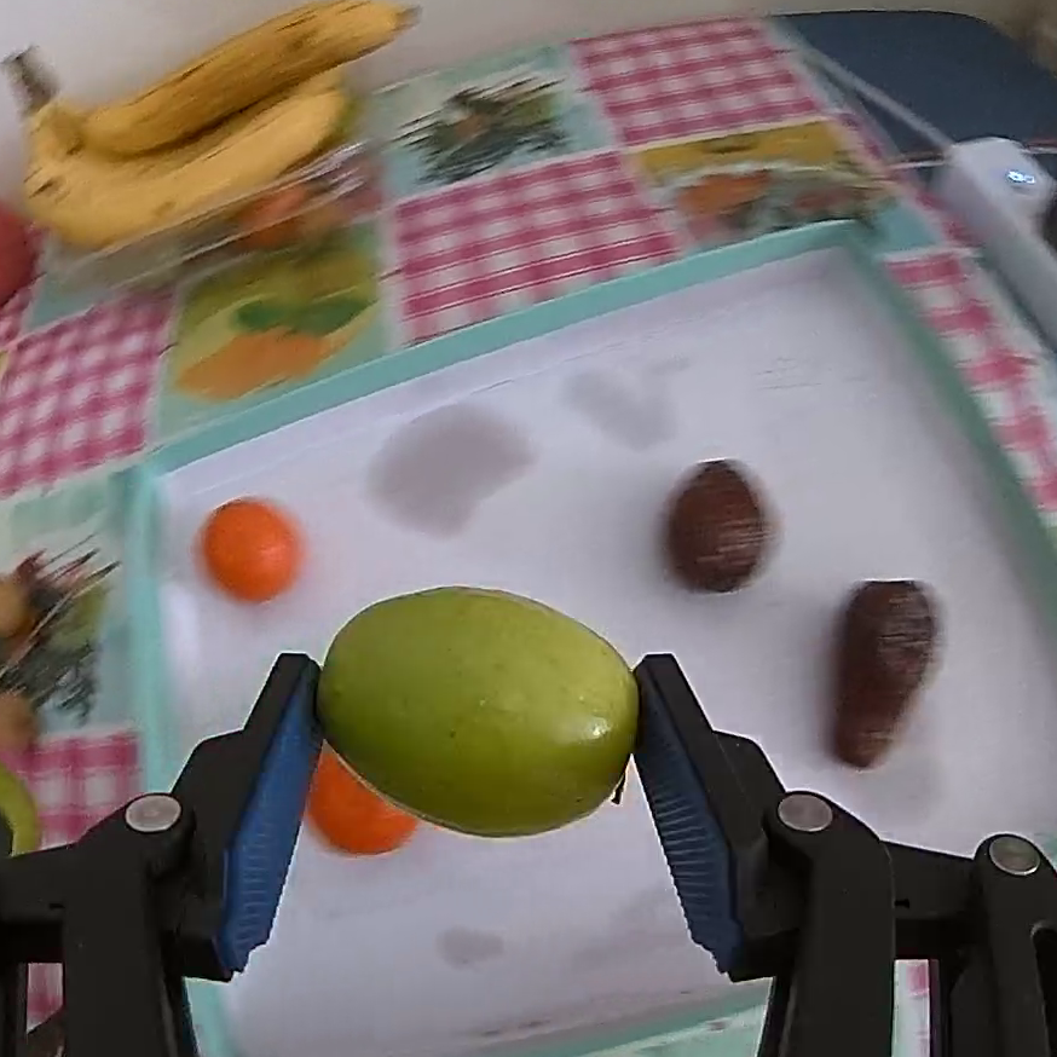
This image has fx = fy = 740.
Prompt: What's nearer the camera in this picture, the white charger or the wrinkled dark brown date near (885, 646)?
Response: the wrinkled dark brown date

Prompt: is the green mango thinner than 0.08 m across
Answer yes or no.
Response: yes

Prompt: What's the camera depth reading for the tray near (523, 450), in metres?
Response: roughly 0.263 m

